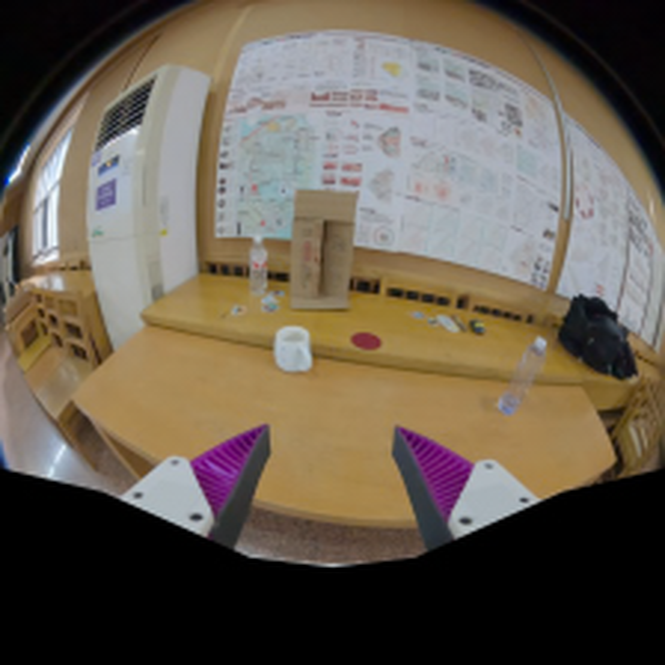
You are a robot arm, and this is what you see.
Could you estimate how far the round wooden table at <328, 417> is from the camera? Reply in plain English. Looks like 558 mm.
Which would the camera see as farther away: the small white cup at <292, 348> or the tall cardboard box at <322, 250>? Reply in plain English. The tall cardboard box, by depth.
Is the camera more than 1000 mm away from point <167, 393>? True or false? false
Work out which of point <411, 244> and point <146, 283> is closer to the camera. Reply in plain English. Point <146, 283>, it seems.
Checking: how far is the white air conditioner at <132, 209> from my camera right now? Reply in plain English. 666 mm from the camera.
